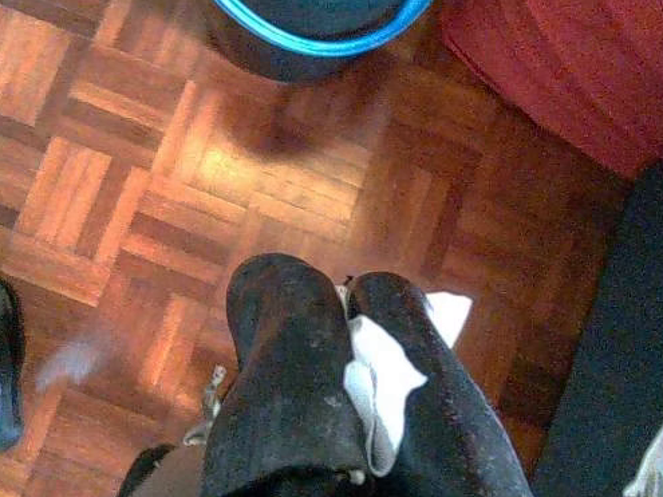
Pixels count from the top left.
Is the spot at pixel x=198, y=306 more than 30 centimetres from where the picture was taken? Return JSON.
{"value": true}

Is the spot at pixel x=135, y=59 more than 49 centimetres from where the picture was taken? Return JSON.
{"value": true}

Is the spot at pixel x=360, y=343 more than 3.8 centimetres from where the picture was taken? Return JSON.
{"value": true}

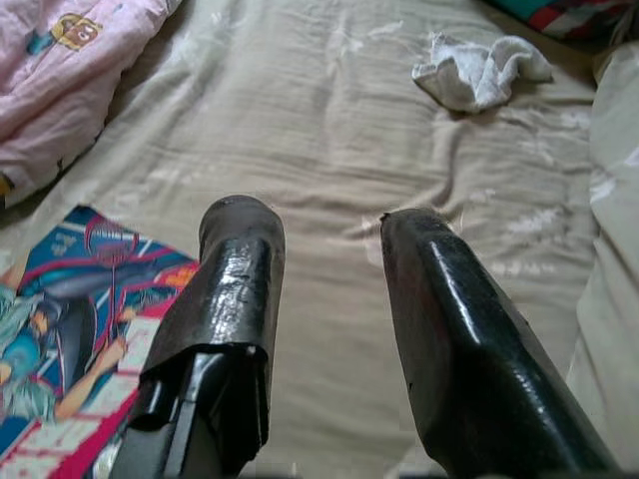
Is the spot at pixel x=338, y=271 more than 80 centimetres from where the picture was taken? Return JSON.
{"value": false}

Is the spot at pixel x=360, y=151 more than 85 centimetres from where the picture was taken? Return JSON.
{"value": false}

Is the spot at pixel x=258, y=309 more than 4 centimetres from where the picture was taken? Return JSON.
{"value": true}

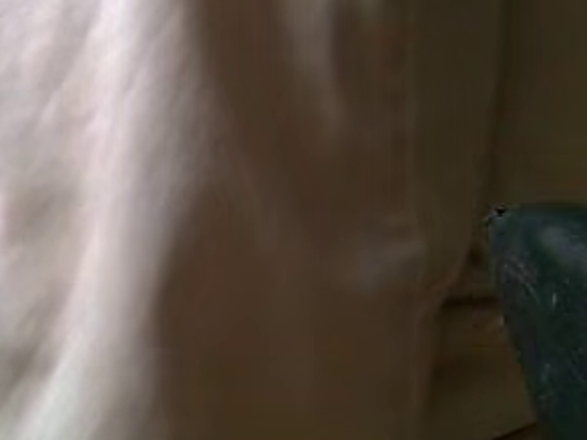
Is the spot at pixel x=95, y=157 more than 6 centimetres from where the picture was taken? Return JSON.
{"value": true}

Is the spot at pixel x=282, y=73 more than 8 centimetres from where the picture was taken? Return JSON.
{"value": true}

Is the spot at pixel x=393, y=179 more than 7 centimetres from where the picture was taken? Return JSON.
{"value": true}

